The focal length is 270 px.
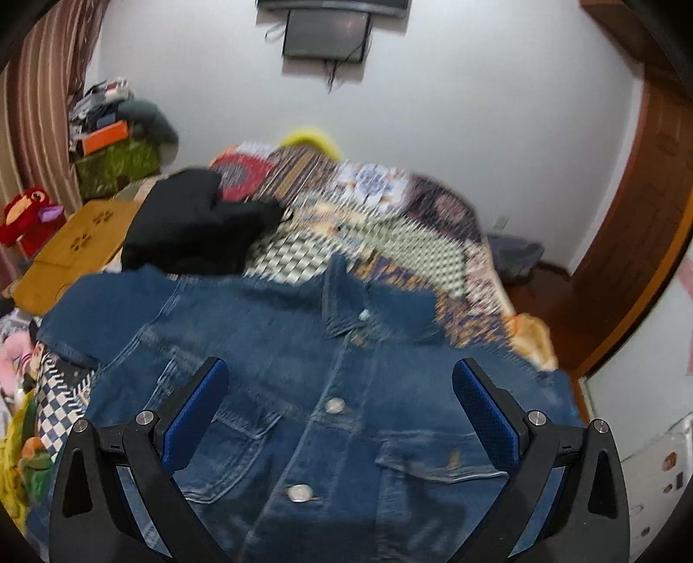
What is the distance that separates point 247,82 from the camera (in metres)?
1.046

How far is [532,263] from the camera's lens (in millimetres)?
1260

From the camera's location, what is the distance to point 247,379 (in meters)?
0.248

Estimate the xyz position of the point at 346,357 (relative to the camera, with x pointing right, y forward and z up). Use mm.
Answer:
(9, 303, -81)

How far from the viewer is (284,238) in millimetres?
426

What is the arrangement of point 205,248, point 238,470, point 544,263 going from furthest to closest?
point 544,263 → point 205,248 → point 238,470

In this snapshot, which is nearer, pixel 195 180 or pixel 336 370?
pixel 336 370

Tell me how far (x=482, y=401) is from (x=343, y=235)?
15.58 inches

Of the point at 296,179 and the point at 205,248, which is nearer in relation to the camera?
the point at 205,248

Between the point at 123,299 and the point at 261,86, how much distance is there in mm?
1329

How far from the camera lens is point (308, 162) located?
0.685m

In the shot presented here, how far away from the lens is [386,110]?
1.127 m

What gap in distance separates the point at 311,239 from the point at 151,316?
0.266 metres

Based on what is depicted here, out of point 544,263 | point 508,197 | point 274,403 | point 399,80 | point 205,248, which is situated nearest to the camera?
point 274,403

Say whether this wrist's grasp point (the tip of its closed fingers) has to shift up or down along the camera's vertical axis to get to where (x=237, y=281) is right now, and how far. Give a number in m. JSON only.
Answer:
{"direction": "up", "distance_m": 0.045}

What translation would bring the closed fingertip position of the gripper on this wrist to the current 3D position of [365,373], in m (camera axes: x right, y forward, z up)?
(0.030, 0.160, -0.060)

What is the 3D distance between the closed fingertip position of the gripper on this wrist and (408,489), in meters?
0.136

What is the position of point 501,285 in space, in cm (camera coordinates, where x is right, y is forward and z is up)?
(96.2, 136.7, 1.2)

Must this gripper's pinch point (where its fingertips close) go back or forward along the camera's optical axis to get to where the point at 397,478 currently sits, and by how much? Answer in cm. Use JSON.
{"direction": "forward", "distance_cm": 4.2}

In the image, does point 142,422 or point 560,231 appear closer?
point 142,422

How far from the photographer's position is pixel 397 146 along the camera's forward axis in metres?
1.259

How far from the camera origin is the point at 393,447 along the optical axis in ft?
0.661

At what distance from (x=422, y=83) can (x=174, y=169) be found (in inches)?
61.51

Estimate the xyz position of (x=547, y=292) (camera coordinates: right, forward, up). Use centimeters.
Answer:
(142.1, 141.3, -3.9)

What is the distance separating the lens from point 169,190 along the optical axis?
1.303 ft

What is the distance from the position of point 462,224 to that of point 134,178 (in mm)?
1649

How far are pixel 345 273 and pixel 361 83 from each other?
121.6 cm
